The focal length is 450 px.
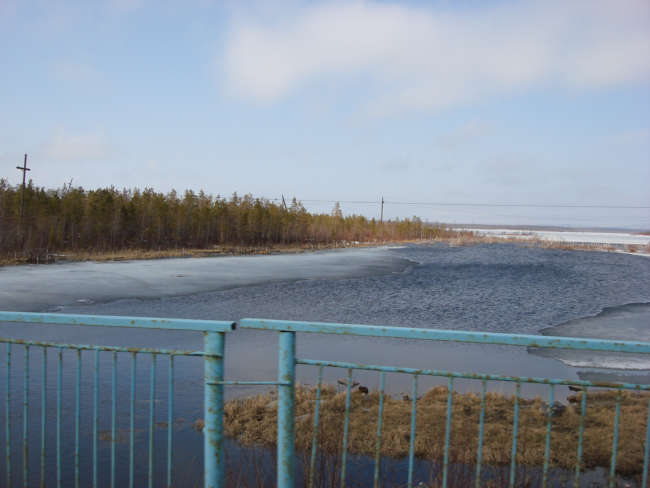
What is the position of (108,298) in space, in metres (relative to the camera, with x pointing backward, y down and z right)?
(-16.98, 2.03, -8.15)

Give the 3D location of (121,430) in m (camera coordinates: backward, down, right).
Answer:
(-5.91, 2.45, -2.67)

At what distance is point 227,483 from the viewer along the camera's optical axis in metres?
3.83

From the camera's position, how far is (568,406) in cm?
657

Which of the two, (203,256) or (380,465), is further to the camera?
(203,256)

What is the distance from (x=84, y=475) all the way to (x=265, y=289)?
14.8 metres

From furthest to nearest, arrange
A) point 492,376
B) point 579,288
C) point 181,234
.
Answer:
point 181,234 > point 579,288 > point 492,376

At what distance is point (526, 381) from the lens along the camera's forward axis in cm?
240

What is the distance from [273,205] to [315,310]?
65.3m

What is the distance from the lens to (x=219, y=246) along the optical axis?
62219 millimetres

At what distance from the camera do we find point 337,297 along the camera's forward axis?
59.2ft

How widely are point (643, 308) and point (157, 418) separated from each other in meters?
18.2

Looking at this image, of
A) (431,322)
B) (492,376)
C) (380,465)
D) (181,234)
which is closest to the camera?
(492,376)

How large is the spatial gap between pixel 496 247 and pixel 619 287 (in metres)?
47.3

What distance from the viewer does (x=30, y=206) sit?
47344 mm

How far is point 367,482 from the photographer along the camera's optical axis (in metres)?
4.96

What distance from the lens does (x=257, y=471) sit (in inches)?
148

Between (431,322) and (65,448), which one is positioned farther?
(431,322)

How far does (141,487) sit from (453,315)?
11.7 m

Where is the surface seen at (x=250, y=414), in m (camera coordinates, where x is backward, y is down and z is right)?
(-6.34, 2.39, -1.04)

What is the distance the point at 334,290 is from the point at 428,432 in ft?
45.5

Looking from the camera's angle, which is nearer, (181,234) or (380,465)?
(380,465)

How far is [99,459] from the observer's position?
5.15 m
